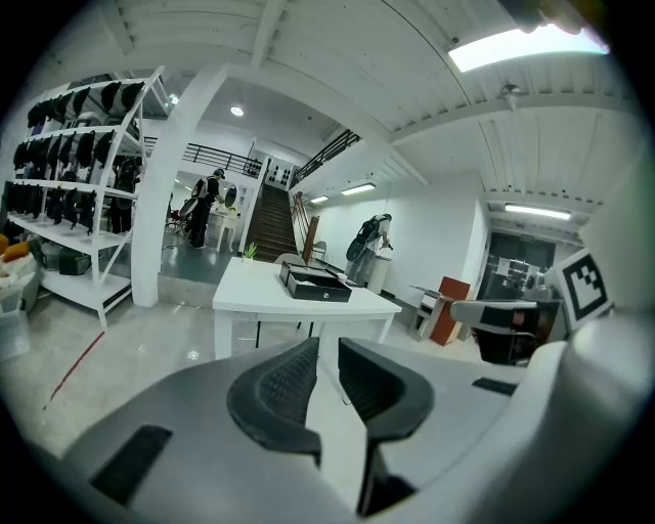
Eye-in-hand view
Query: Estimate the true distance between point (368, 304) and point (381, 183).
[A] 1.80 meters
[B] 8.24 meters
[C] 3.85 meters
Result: C
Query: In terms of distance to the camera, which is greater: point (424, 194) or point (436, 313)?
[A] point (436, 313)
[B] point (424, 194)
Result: B
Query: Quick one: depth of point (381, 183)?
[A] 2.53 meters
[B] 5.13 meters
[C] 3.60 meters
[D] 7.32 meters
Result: C
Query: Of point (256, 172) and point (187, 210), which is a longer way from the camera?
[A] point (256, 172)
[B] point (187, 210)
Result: A
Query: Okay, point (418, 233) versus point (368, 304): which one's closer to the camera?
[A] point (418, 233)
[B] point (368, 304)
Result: B
